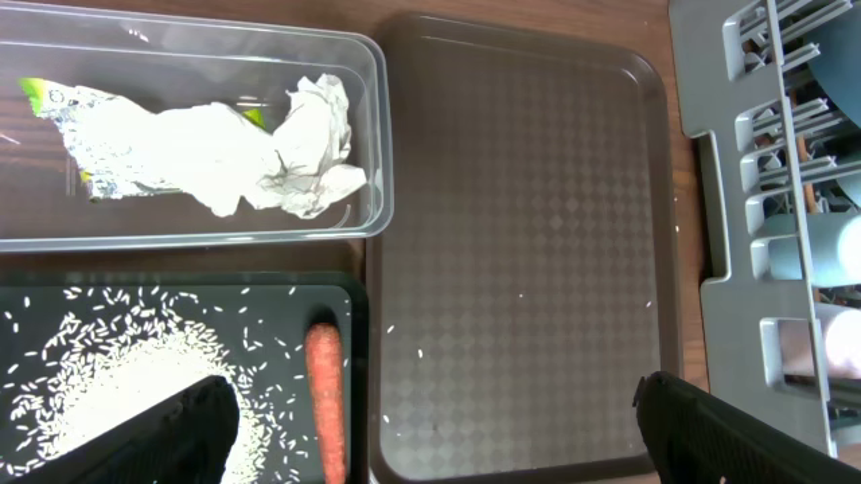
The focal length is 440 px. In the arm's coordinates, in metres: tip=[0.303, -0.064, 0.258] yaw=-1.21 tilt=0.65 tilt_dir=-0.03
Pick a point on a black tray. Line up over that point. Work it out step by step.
Black tray: pixel (176, 284)
Spot straight below the gripper: (338, 328)
Offset right in the image ≈ -0.119 m
Offset up in the image ≈ 0.033 m
Image right, in the arm's axes = (cos(yaw), sin(yaw)) = (cos(-1.21), sin(-1.21)) = (0.353, -0.936)
Image up, in the arm's axes = (-sin(yaw), cos(yaw)) = (0.936, 0.353)
Move = offset right × image right + offset up × image up = -0.119 × (0.353, -0.936) + 0.033 × (0.936, 0.353) = (-0.011, 0.123) m
Target = tip + move = (0.303, -0.064) + (-0.011, 0.123) = (0.292, 0.059) m
Distance to move = √((-0.011)² + 0.123²) = 0.123 m
Lined up to begin with (within 0.02 m)? 0.123 ≥ 0.02, so no
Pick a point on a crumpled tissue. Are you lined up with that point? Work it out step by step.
Crumpled tissue: pixel (256, 153)
Spot straight below the gripper: (338, 328)
Offset right in the image ≈ -0.066 m
Offset up in the image ≈ 0.129 m
Image right, in the arm's axes = (cos(yaw), sin(yaw)) = (cos(-1.21), sin(-1.21)) = (0.353, -0.936)
Image up, in the arm's axes = (-sin(yaw), cos(yaw)) = (0.936, 0.353)
Move = offset right × image right + offset up × image up = -0.066 × (0.353, -0.936) + 0.129 × (0.936, 0.353) = (0.097, 0.107) m
Target = tip + move = (0.303, -0.064) + (0.097, 0.107) = (0.400, 0.043) m
Distance to move = √(0.097² + 0.107²) = 0.144 m
Lined up (within 0.02 m)? 0.144 ≥ 0.02, so no
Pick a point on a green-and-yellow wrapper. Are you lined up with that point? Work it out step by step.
Green-and-yellow wrapper: pixel (55, 100)
Spot straight below the gripper: (338, 328)
Offset right in the image ≈ -0.182 m
Offset up in the image ≈ 0.144 m
Image right, in the arm's axes = (cos(yaw), sin(yaw)) = (cos(-1.21), sin(-1.21)) = (0.353, -0.936)
Image up, in the arm's axes = (-sin(yaw), cos(yaw)) = (0.936, 0.353)
Move = offset right × image right + offset up × image up = -0.182 × (0.353, -0.936) + 0.144 × (0.936, 0.353) = (0.071, 0.221) m
Target = tip + move = (0.303, -0.064) + (0.071, 0.221) = (0.374, 0.157) m
Distance to move = √(0.071² + 0.221²) = 0.232 m
Lined up (within 0.02 m)? 0.232 ≥ 0.02, so no
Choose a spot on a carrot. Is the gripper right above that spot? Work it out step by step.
Carrot: pixel (323, 390)
Spot straight below the gripper: (338, 328)
Offset right in the image ≈ -0.011 m
Offset up in the image ≈ -0.043 m
Image right, in the arm's axes = (cos(yaw), sin(yaw)) = (cos(-1.21), sin(-1.21)) = (0.353, -0.936)
Image up, in the arm's axes = (-sin(yaw), cos(yaw)) = (0.936, 0.353)
Move = offset right × image right + offset up × image up = -0.011 × (0.353, -0.936) + (-0.043) × (0.936, 0.353) = (-0.044, -0.005) m
Target = tip + move = (0.303, -0.064) + (-0.044, -0.005) = (0.259, -0.069) m
Distance to move = √((-0.044)² + (-0.005)²) = 0.044 m
Lined up (within 0.02 m)? 0.044 ≥ 0.02, so no
